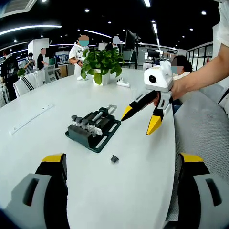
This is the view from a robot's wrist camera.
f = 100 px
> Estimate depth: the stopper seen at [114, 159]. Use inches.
8.9 inches
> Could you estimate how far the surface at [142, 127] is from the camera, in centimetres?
34.7 centimetres
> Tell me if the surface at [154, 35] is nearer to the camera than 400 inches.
yes
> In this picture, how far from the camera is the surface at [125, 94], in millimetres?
611 millimetres
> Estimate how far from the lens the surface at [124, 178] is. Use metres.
0.193 metres
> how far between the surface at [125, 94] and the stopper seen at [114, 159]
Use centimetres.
45.3 centimetres
